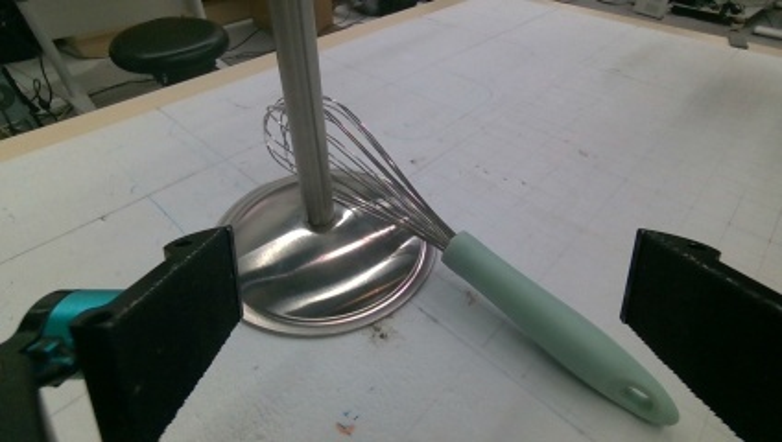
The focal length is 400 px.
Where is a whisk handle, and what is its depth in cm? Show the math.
Position in the image: (568, 336)
Endpoints: (547, 350), (576, 314)
Size in the image = √((576 - 547)² + (350 - 314)²) = 46 px
Real size ≈ 2.3 cm
Distance = focal length × real size / size in the image = 400 × 2.3 / 46 = 20.0 cm
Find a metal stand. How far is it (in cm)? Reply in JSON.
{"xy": [334, 266], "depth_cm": 24.3}
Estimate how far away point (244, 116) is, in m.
0.39
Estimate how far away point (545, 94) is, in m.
0.42
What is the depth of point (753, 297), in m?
0.06
